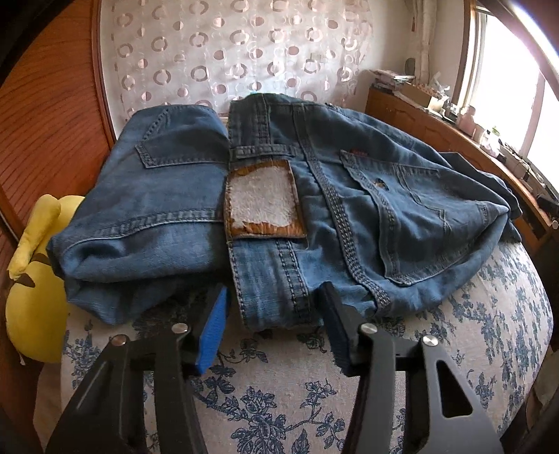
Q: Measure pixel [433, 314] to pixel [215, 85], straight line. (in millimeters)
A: 1880 mm
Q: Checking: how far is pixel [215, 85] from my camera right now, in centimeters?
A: 137.7 cm
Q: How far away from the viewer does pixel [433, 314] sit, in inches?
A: 5.0 in
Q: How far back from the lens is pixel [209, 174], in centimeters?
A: 16.3 cm
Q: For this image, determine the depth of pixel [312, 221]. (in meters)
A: 0.139 m
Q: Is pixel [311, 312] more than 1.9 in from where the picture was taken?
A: yes
